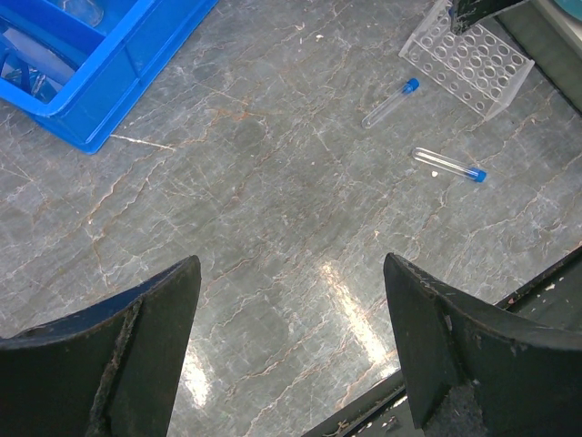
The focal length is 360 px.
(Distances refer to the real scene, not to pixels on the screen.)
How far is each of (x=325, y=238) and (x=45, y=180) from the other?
26.6cm

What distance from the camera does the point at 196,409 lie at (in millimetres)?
303

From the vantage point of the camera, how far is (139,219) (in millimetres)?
330

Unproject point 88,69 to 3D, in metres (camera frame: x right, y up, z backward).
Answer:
(-0.157, 0.113, -0.266)

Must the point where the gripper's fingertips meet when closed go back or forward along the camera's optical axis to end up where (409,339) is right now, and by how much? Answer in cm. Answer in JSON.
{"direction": "back", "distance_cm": 3.2}

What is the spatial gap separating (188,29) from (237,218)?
20.7 centimetres

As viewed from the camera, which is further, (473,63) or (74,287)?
(473,63)

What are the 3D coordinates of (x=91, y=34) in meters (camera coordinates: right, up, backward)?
(-0.177, 0.160, -0.304)

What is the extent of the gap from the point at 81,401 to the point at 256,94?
1.159ft

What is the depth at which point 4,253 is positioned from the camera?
30.6 cm

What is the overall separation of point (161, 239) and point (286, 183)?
132 mm

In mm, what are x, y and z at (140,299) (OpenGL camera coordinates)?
(-42, -22, -96)

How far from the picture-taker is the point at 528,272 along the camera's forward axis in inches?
15.07

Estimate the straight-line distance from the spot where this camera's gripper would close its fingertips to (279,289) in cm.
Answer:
19.4

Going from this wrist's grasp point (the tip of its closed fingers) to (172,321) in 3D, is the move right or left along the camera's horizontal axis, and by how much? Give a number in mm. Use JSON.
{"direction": "left", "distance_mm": 38}

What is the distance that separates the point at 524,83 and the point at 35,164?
551 mm

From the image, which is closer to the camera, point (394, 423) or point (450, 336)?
point (450, 336)

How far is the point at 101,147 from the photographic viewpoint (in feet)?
1.114

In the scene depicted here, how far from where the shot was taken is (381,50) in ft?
1.367

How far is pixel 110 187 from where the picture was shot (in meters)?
0.333

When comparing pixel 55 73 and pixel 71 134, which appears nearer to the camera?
pixel 71 134

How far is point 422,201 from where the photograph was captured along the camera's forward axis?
0.381 meters

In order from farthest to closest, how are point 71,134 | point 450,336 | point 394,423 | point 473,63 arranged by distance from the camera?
1. point 473,63
2. point 394,423
3. point 71,134
4. point 450,336

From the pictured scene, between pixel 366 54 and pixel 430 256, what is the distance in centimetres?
24.1

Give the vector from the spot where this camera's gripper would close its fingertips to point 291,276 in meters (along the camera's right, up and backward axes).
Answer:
(-0.003, -0.035, -0.192)

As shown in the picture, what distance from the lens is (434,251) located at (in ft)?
1.215

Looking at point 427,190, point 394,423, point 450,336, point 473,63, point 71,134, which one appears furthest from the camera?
point 473,63
